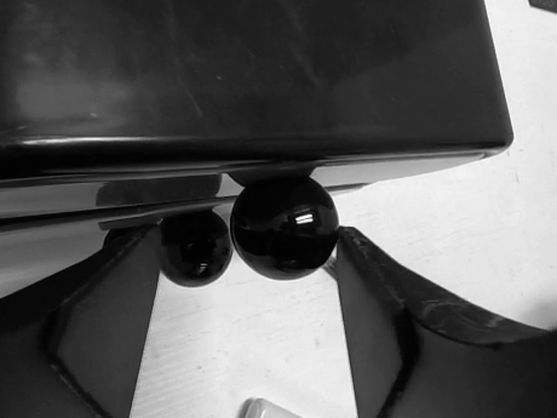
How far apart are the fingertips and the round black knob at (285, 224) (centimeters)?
2.2
